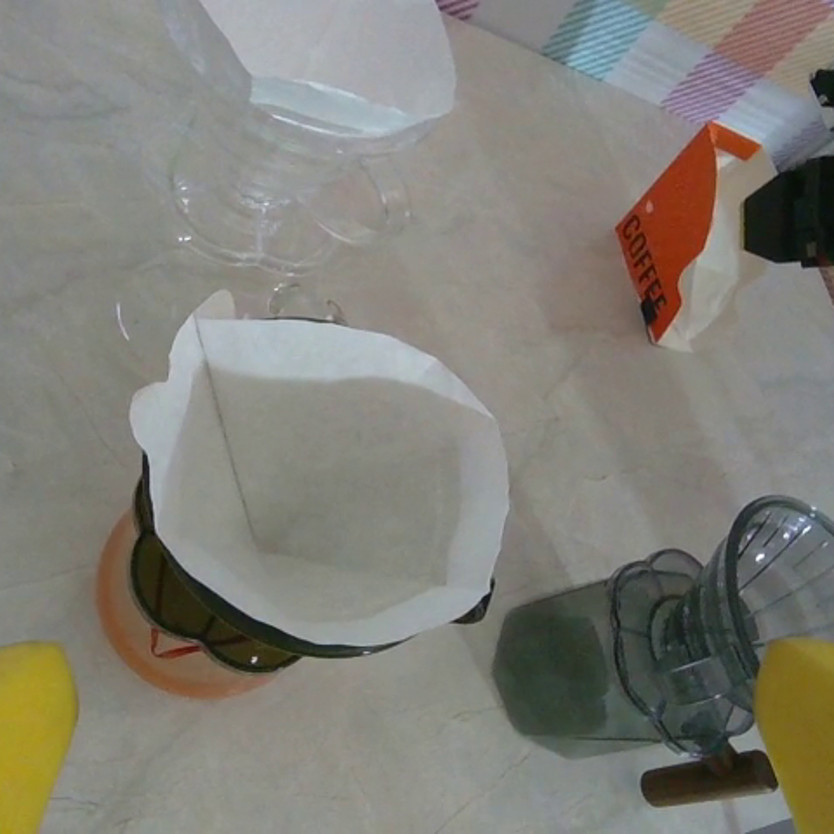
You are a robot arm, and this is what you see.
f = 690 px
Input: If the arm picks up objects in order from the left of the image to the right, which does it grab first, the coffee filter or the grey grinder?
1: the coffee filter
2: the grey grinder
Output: 1
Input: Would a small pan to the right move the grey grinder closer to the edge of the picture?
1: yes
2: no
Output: 2
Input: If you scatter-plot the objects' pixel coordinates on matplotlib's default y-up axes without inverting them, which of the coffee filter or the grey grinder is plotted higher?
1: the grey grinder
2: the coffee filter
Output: 1
